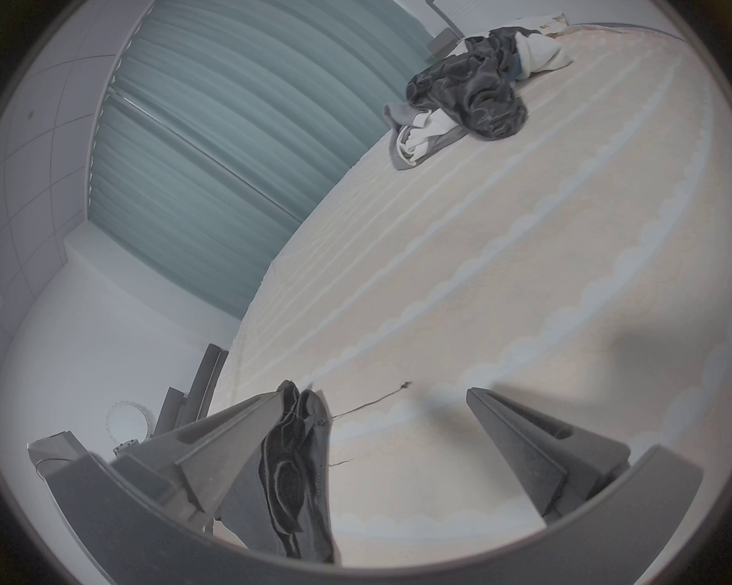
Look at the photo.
Prompt: Can you tell how far the surface at [295, 216] is from the camera? In cm, please. Number only.
Response: 158.4

Prompt: Which of the surface at [428, 148] and the surface at [257, 295] is at the front, depth-wise?
Response: surface at [428, 148]

Prompt: The surface at [401, 472] — depth? In cm, please. Number only.
Response: 10.5

